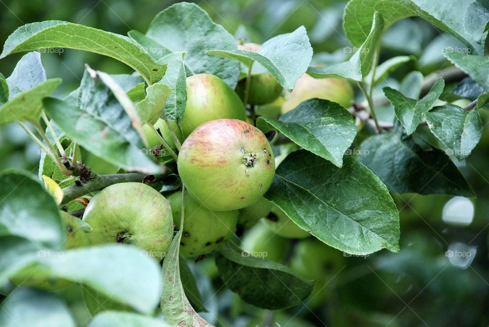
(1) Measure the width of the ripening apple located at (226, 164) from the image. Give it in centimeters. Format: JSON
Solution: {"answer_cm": 6.4}
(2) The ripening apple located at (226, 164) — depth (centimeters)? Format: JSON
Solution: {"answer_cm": 50.8}
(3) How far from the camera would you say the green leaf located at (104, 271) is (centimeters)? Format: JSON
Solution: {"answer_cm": 37.1}
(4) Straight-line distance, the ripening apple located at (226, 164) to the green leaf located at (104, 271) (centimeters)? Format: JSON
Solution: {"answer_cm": 15.6}
